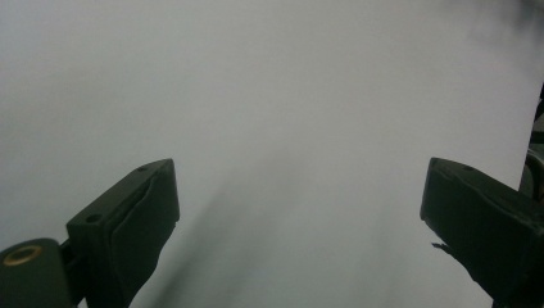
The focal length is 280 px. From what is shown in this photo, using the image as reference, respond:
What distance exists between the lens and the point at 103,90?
15.2 centimetres

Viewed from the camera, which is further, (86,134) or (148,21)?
(148,21)

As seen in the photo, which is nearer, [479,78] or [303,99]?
[303,99]

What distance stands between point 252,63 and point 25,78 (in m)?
0.12

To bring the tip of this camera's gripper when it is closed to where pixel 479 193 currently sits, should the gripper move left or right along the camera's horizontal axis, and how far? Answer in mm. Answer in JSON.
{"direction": "right", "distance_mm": 43}

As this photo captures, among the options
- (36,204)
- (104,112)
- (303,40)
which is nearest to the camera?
(36,204)

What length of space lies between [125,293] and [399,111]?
0.20 metres

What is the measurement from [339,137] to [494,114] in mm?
152

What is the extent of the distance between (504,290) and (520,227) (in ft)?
0.05

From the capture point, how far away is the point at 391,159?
18.1 cm

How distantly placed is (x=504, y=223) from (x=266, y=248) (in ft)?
0.32

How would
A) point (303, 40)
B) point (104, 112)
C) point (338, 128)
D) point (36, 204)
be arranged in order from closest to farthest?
point (36, 204), point (104, 112), point (338, 128), point (303, 40)

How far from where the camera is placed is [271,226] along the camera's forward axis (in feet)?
0.47

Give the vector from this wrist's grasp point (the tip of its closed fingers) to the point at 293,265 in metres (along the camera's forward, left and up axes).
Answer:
(0.023, -0.001, -0.047)

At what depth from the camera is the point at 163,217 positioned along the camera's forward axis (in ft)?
0.27

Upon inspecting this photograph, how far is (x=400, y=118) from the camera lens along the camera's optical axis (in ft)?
0.66

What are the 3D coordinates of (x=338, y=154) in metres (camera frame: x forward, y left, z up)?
(0.173, -0.041, 0.000)

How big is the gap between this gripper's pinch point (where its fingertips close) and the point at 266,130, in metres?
0.06

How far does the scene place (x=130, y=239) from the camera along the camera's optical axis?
0.215 feet

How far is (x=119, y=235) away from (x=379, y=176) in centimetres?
15.0

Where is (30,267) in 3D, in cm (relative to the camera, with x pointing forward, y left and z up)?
(5.2, 4.5, -2.1)

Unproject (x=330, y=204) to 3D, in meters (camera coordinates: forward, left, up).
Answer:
(0.156, -0.033, -0.028)

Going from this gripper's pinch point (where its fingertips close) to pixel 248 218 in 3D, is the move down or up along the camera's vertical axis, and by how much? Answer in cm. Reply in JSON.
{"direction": "down", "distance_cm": 2.5}

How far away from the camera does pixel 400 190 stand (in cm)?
17.2

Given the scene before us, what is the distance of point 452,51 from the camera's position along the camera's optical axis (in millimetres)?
256

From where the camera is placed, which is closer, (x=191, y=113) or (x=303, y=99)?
(x=191, y=113)

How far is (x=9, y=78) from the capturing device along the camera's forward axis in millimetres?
142
